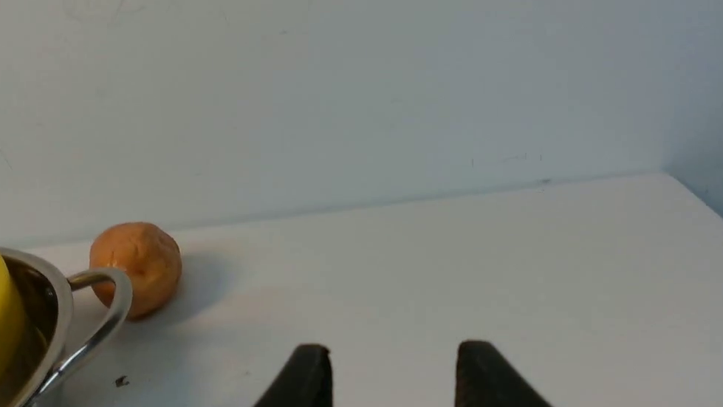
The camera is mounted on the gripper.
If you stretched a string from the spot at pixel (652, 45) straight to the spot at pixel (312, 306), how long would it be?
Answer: Looks like 340 millimetres.
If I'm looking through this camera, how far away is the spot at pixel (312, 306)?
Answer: 470 millimetres.
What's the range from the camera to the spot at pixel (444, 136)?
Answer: Looks like 570 millimetres.
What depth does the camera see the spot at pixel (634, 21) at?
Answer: Roughly 529 millimetres from the viewpoint.
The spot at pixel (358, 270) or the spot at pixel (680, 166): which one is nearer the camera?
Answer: Closer: the spot at pixel (358, 270)
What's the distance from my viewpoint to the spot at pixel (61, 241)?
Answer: I'd say 606 millimetres.
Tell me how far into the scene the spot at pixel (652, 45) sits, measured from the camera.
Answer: I'd estimate 539 millimetres.
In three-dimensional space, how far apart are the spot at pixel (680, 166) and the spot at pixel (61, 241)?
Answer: About 554 millimetres.
